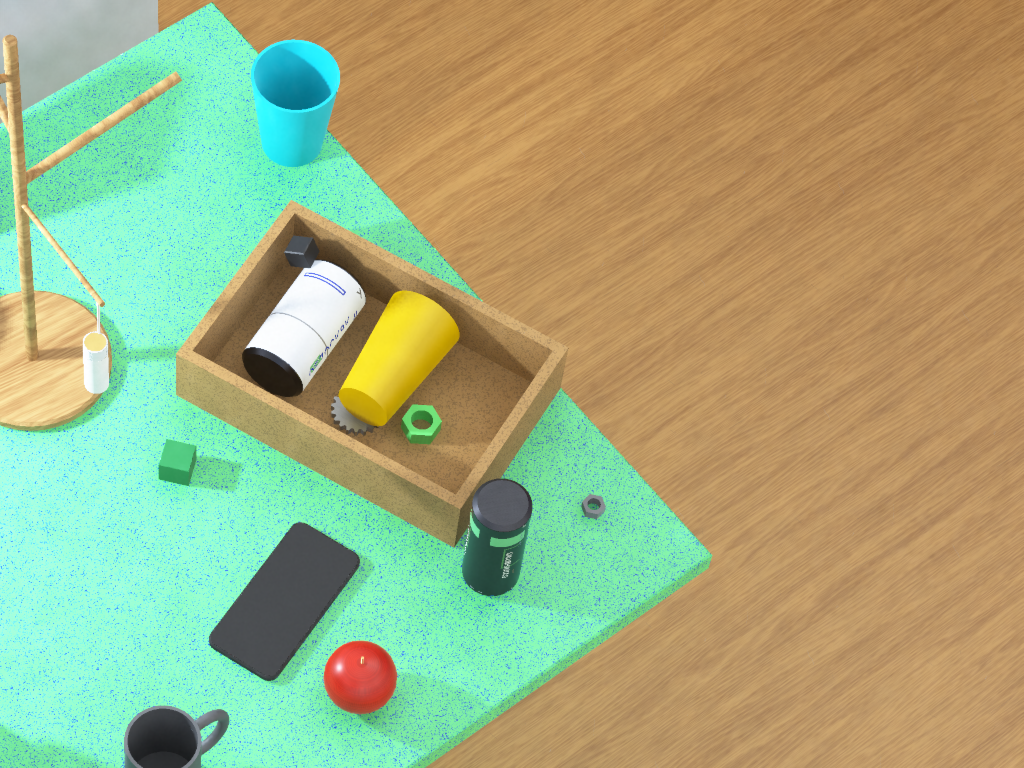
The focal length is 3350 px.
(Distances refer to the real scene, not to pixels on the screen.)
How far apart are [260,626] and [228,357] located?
0.28 m

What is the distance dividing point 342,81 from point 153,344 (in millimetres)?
1189

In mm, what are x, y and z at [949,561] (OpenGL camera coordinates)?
(522, -212, -3996)

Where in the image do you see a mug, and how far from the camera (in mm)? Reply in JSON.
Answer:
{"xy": [170, 737], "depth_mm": 2902}

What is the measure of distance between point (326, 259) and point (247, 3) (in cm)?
121.6

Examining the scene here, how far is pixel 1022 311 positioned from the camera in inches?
164.76

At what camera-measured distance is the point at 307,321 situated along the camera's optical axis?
308.8 cm

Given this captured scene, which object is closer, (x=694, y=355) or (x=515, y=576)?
(x=515, y=576)

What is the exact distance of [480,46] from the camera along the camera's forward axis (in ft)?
14.16

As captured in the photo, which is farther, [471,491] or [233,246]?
[233,246]

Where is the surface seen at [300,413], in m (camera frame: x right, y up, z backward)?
(-0.191, -0.027, -3.030)

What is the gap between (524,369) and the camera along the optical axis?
314.0 centimetres

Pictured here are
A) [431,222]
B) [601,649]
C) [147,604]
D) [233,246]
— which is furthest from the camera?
[431,222]

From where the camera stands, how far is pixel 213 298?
3171mm

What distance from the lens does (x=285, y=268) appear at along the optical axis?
3.19m

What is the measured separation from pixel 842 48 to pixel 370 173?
65.4 cm

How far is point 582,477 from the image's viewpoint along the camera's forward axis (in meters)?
3.11

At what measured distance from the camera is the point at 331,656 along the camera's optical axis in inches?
115.96
